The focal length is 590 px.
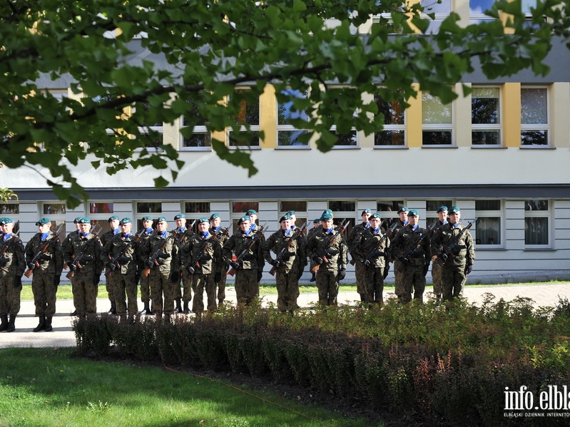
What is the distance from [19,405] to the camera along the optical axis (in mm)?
5819

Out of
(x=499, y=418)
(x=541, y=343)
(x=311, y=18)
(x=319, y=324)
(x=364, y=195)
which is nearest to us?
(x=311, y=18)

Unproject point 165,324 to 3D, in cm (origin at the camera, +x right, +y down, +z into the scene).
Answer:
(-152, 142, 757)

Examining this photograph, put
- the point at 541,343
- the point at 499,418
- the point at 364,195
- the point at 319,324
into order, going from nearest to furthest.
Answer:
the point at 499,418 → the point at 541,343 → the point at 319,324 → the point at 364,195

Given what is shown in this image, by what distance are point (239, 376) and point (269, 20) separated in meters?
4.64

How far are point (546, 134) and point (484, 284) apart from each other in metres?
5.74

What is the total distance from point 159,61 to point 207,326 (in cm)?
1312

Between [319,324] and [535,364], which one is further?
[319,324]

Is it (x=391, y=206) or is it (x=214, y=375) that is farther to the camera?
(x=391, y=206)

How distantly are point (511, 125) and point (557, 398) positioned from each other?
16.4 m

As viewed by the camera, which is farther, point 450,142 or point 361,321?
point 450,142

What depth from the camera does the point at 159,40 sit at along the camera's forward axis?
3.63 meters

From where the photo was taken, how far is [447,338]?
5.57 metres

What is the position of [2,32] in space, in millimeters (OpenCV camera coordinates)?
(-1331, -854, 2803)

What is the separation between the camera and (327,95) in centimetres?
286

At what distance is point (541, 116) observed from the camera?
19.6 metres

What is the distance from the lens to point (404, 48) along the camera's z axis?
2610mm

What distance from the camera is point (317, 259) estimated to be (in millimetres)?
11233

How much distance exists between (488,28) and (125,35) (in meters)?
1.74

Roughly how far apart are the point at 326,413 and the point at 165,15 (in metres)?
3.71

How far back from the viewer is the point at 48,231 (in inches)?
472

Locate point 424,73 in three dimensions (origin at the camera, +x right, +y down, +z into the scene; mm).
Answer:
(604, -607, 2546)

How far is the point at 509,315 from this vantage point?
6780mm
